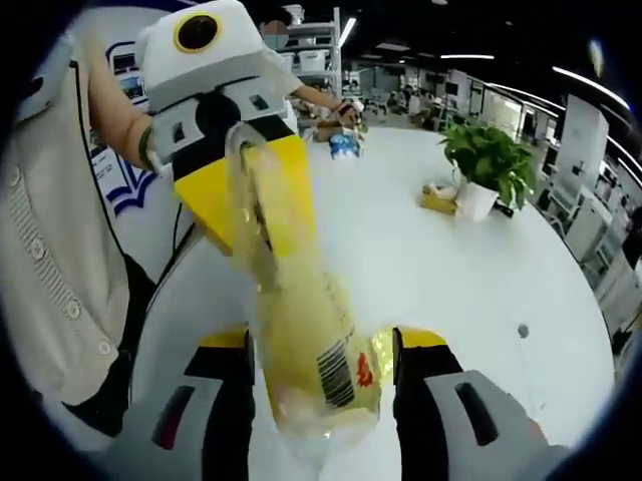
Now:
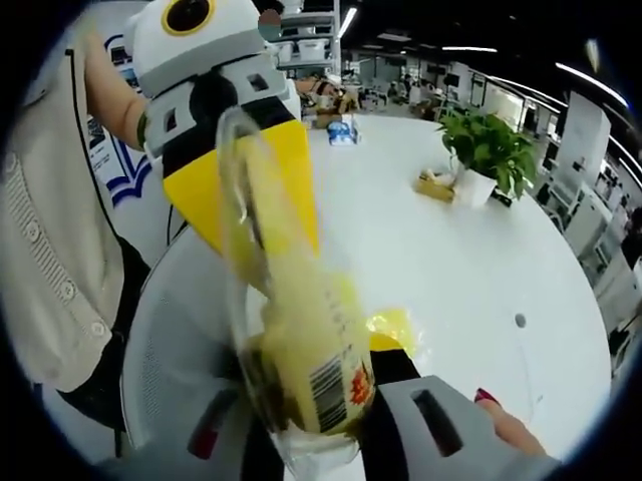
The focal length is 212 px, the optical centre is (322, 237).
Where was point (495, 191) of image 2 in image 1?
[496, 203]
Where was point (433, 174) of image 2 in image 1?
[436, 188]
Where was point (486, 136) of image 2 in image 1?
[487, 149]
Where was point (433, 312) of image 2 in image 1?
[438, 324]
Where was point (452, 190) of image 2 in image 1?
[455, 203]
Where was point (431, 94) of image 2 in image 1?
[431, 103]
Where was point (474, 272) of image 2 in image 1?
[477, 283]
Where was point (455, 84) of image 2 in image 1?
[454, 93]
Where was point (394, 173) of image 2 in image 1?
[397, 187]
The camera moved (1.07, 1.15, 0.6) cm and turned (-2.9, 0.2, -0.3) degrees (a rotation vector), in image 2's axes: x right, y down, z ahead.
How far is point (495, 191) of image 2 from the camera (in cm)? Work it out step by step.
Same point in image 1: (496, 203)
Lens distortion: too large to triangulate
Estimated depth ≈ 62.0 cm
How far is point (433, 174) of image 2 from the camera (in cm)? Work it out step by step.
Same point in image 1: (436, 188)
Lens distortion: too large to triangulate
Estimated depth ≈ 59.3 cm
